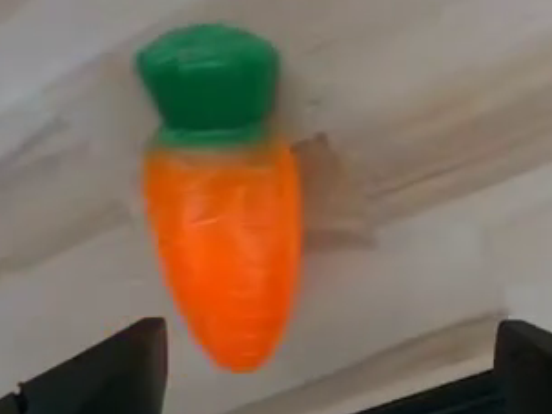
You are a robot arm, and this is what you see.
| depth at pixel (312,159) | 20.4 centimetres |
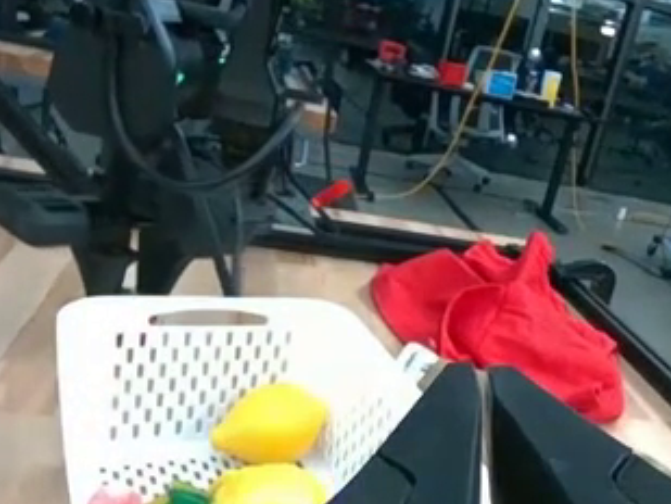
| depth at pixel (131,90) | 39.2 centimetres |
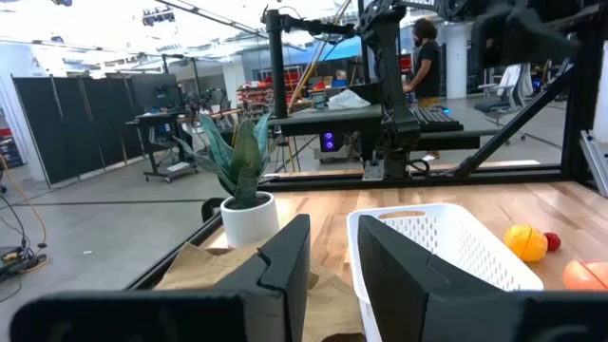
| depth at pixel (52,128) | 375.6 centimetres |
